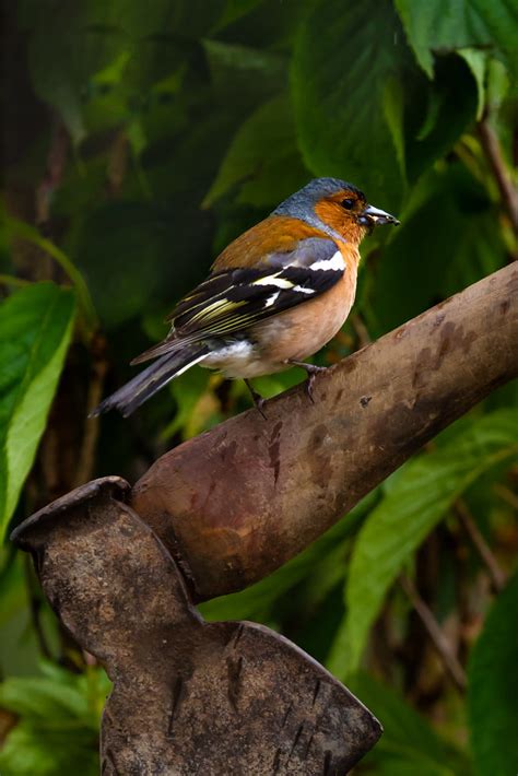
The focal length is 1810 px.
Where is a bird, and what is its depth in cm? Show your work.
Location: (266, 295)
Edge pixels: (93, 415), (373, 206)
Size in the image = sqrt((373 - 93)**2 + (415 - 206)**2) = 349 px
Actual size ~ 13.6 cm
Depth = focal length * actual size / size in the image = 1810 * 13.6 / 349 = 70.5 cm
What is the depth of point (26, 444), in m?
0.74
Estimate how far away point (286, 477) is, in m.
0.64
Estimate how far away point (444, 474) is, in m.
0.86
